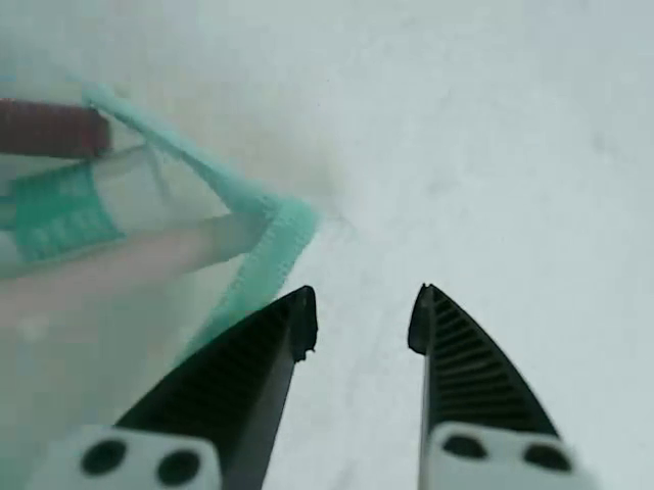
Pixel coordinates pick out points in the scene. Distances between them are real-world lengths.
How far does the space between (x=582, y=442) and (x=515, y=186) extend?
128 millimetres

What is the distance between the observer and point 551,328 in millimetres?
213

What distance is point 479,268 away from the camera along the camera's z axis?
20.0 cm

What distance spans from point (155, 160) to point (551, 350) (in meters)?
0.188

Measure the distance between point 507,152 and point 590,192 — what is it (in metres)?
0.051

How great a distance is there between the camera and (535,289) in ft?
0.688

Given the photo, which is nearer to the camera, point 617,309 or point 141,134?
point 141,134

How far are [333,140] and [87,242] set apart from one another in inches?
3.73

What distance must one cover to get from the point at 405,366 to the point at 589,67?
0.556ft

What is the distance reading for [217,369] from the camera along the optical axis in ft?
0.331

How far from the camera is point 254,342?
111 mm

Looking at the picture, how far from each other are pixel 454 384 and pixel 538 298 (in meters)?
0.133

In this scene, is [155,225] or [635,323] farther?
[635,323]

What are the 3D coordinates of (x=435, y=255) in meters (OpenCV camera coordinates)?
(0.042, 0.004, 0.195)

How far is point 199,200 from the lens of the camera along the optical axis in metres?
0.164

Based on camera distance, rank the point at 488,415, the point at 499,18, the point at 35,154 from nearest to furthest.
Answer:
the point at 488,415
the point at 35,154
the point at 499,18

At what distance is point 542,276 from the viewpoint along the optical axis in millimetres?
211

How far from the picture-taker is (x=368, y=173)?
0.610 feet

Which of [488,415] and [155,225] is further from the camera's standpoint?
[155,225]

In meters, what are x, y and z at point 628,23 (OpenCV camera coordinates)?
(0.150, -0.114, 0.235)

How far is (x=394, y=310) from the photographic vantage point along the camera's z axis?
19.0cm

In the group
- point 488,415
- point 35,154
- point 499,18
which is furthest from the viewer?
point 499,18

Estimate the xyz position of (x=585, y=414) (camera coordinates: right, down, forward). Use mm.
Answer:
(119, 82, 222)
